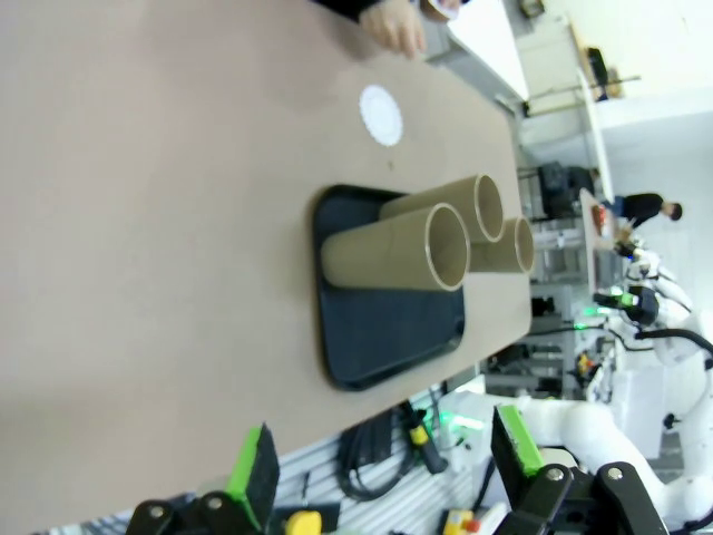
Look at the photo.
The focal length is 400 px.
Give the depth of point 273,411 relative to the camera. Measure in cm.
42.1 cm

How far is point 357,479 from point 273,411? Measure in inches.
15.5 in

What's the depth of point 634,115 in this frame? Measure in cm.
281.0 cm

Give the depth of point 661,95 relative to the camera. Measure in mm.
2596 mm

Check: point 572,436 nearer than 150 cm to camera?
Yes

